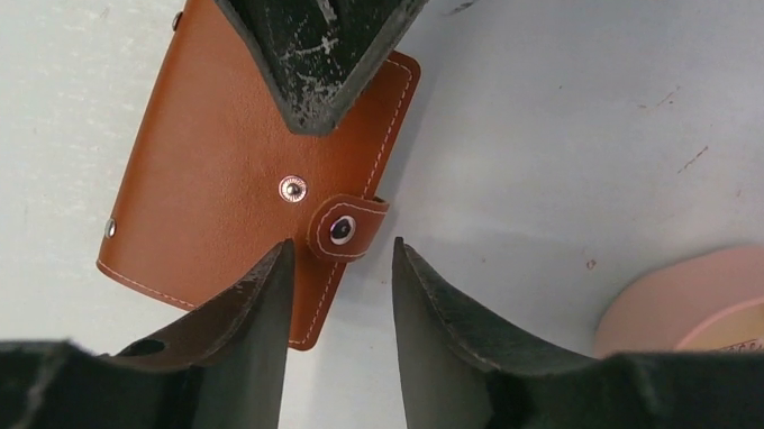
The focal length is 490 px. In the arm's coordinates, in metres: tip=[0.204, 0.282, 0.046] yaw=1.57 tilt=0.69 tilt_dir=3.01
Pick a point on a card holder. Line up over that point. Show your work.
Card holder: at (235, 185)
Going straight down, the gripper lands at: (340, 249)
Gap right in the picture: about -0.033 m
Gap up in the picture: about 0.018 m
Picture right, in the arm's axes = (cos(yaw), sin(yaw)) = (cos(1.57), sin(1.57)) = (0.001, 1.000)
Picture up, in the arm's axes = (-sin(yaw), cos(yaw)) = (-1.000, 0.001)
Move = gap right * picture right + gap up * picture up = -0.033 * (0.001, 1.000) + 0.018 * (-1.000, 0.001) = (-0.018, -0.033) m
Goal = tip + move = (0.204, 0.282) + (-0.018, -0.033) = (0.186, 0.249) m
Distance to move = sqrt((-0.018)^2 + (-0.033)^2) = 0.038 m
Lined up before the move (within 0.02 m)? 0.038 >= 0.02, so no
